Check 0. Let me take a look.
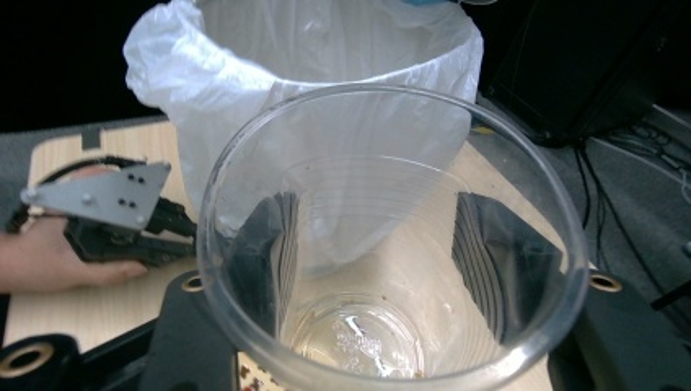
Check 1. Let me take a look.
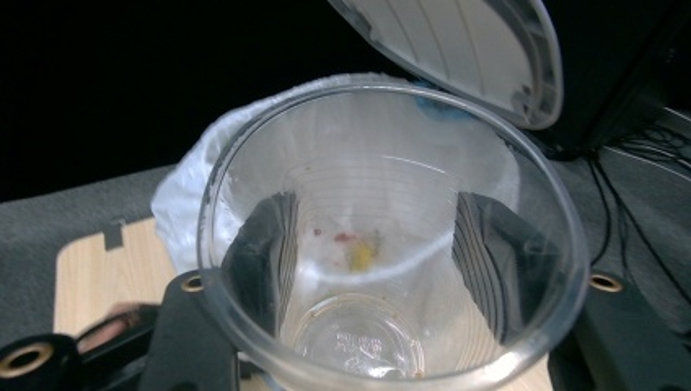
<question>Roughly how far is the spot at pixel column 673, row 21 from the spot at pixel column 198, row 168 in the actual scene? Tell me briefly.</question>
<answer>Roughly 1542 millimeters in a straight line.</answer>
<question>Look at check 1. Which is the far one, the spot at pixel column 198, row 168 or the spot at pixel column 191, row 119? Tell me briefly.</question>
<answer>Farther: the spot at pixel column 191, row 119</answer>
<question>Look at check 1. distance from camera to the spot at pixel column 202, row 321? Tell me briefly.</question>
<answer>It's about 62 millimeters away.</answer>
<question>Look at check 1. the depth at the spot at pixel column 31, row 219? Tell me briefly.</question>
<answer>It's 1260 millimeters away.</answer>
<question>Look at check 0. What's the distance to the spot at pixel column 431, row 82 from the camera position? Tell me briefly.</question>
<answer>I'd estimate 221 millimeters.</answer>
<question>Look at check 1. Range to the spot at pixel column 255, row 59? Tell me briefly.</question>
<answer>Estimated at 1134 millimeters.</answer>
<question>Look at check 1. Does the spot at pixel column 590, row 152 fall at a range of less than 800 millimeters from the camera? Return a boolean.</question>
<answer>false</answer>
